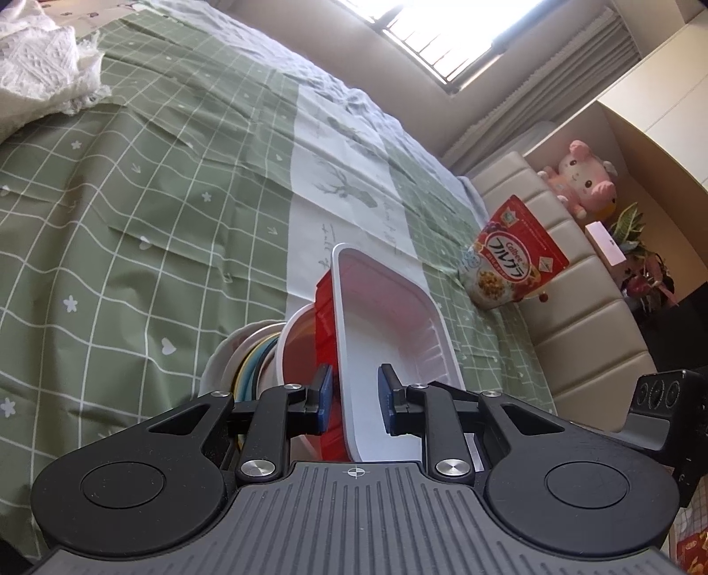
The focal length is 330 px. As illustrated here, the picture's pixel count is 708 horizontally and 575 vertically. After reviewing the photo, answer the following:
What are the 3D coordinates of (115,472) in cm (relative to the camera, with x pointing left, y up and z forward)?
(5.1, -3.8, 4.8)

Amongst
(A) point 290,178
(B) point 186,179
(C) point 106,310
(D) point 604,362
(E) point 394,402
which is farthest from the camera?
(D) point 604,362

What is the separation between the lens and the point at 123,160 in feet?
0.934

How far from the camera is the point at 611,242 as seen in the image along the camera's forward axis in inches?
33.89

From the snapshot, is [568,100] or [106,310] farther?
[568,100]

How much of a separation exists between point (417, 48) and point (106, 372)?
7.701 ft

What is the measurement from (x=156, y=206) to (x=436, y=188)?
3.161ft

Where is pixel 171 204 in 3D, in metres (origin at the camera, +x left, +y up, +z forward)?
(0.203, 0.097, 0.318)

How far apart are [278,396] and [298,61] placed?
1.252 m

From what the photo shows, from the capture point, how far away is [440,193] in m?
1.081

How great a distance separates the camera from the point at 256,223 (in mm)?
408

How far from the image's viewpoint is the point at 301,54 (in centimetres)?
165.7

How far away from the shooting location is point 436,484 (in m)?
0.055

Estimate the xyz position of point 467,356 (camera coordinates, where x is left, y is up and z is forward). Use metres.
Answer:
(-0.216, -0.123, 0.596)

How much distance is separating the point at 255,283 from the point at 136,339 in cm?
15.5

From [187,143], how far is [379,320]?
370 millimetres

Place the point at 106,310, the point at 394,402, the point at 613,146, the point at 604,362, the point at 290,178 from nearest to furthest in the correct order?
the point at 394,402 < the point at 106,310 < the point at 290,178 < the point at 604,362 < the point at 613,146

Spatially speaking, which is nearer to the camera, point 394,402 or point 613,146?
point 394,402

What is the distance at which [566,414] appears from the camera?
751mm

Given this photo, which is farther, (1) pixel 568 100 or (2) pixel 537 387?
(1) pixel 568 100

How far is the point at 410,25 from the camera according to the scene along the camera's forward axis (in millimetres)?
1611

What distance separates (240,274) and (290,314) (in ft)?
0.235

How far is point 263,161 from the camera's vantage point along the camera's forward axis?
0.488 metres
